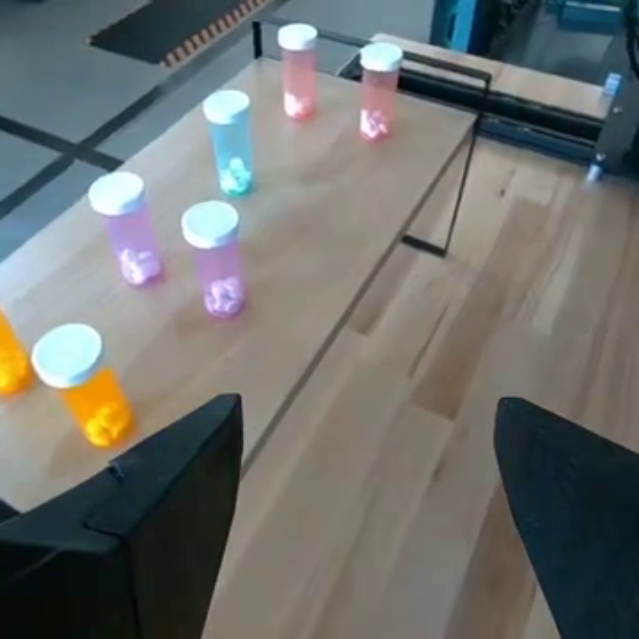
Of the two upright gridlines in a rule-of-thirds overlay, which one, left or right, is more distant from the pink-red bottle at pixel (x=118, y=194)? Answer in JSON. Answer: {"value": "right"}
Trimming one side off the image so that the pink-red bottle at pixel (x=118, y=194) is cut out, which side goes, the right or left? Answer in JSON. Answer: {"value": "left"}
